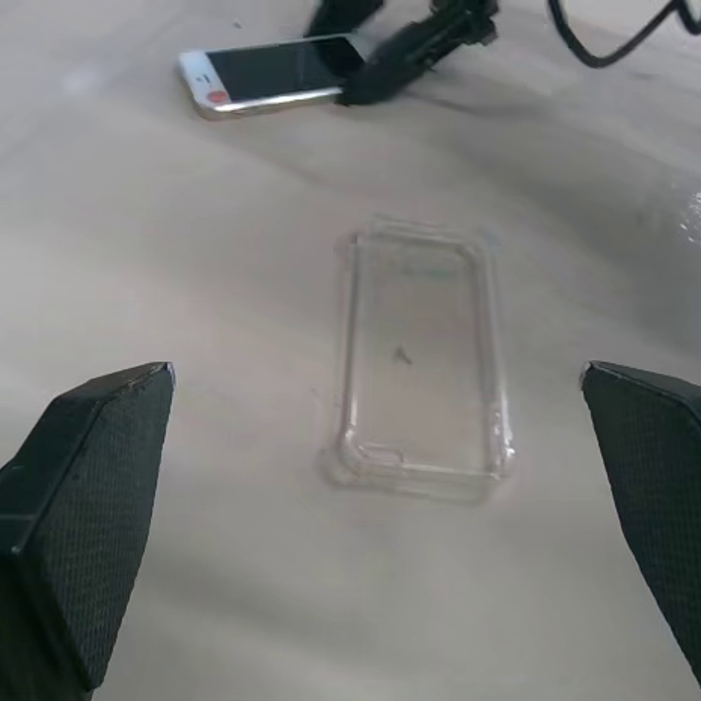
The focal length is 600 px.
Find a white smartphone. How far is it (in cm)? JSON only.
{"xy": [238, 82], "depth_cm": 31.1}
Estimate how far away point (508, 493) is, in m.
0.210
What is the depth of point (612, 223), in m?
0.310
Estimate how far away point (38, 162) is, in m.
0.272
